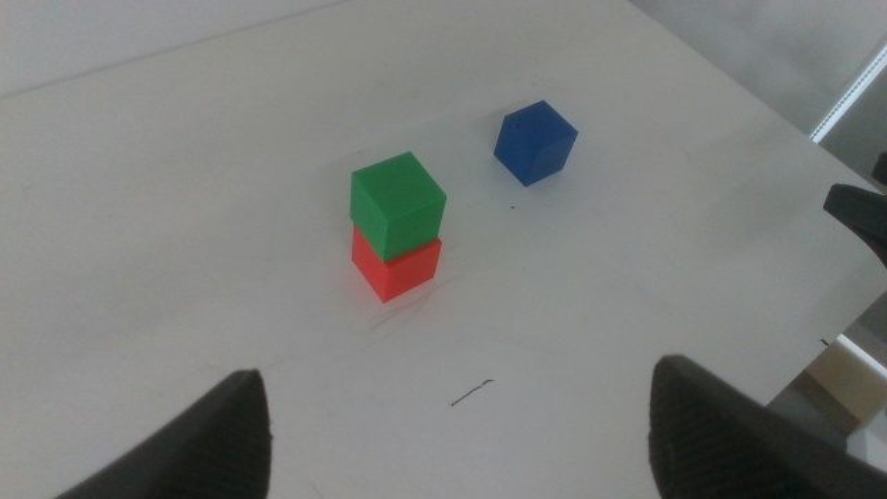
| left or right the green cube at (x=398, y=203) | left |
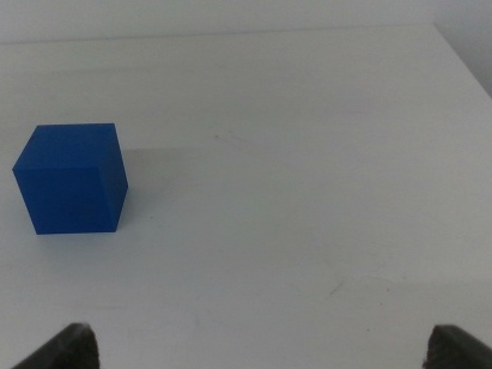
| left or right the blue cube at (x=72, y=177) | left |
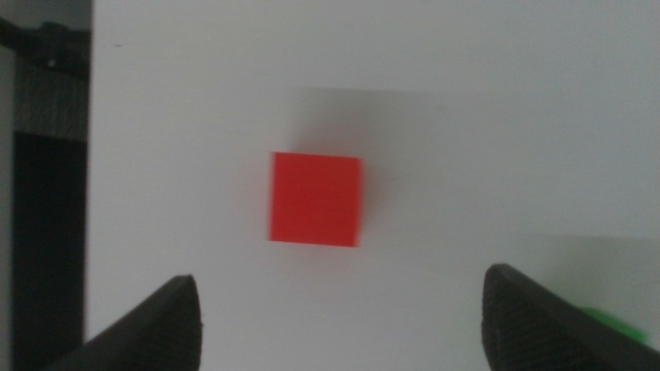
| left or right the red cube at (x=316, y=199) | left |
